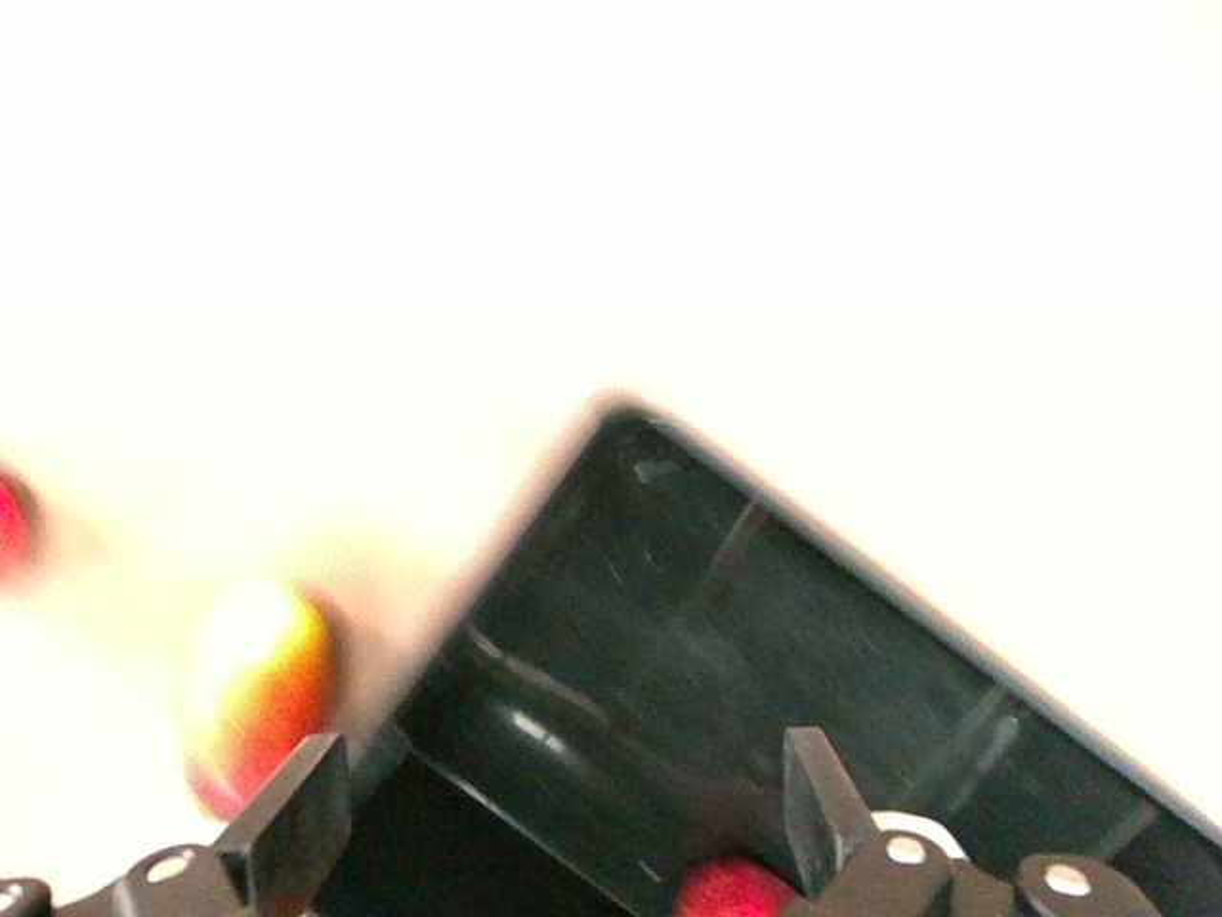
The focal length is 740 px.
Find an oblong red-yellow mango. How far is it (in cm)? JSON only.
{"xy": [260, 686], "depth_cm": 33.3}
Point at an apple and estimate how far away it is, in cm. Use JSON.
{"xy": [734, 891], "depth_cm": 35.3}
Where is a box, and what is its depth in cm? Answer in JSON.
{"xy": [764, 575], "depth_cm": 34.3}
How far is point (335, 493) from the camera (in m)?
0.364
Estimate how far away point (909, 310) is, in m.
0.315
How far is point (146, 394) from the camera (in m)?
0.367
